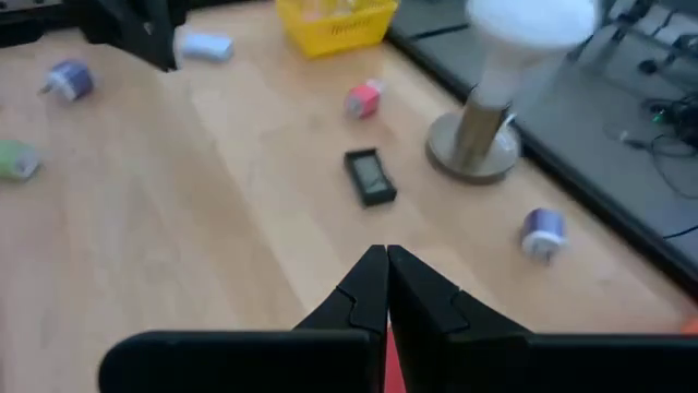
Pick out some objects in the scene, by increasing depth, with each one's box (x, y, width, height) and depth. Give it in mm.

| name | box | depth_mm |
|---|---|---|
| green bottle | [0, 140, 40, 40] | 310 |
| black rectangular device | [345, 148, 52, 58] | 358 |
| white table lamp | [426, 0, 172, 183] | 364 |

